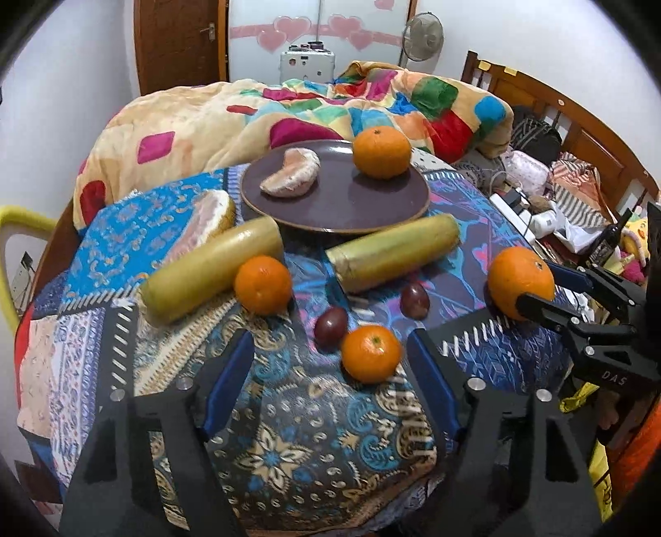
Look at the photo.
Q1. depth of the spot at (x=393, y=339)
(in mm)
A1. approx. 128 mm

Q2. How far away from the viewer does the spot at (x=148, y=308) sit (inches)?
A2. approx. 5.0 in

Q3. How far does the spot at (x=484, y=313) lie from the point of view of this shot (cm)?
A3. approx. 16.7 cm

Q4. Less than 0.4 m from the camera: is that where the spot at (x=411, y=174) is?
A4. yes

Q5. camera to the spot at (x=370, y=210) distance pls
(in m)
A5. approx. 0.233 m

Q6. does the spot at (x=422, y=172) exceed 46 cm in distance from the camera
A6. no

